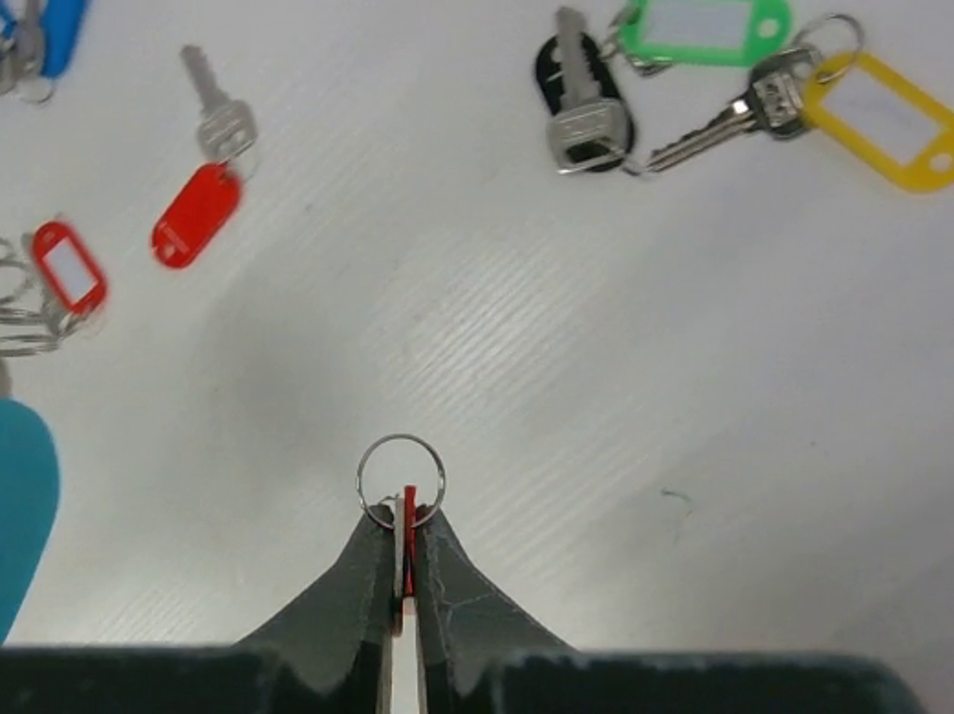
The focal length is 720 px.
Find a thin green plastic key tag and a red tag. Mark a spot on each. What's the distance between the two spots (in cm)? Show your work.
Thin green plastic key tag: at (731, 32), depth ≈ 21.2 cm
Red tag: at (68, 266), depth ≈ 31.2 cm
Difference across the image ≈ 25.1 cm
Depth difference = 31.2 - 21.2 = 10.0 cm
Total distance = √(difference across the image² + depth difference²) = √(25.1² + 10.0²) = 27.0 cm
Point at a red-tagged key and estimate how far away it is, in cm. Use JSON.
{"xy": [205, 202], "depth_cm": 28.2}
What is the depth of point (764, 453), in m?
0.216
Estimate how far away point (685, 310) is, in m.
0.222
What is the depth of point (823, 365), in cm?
20.9
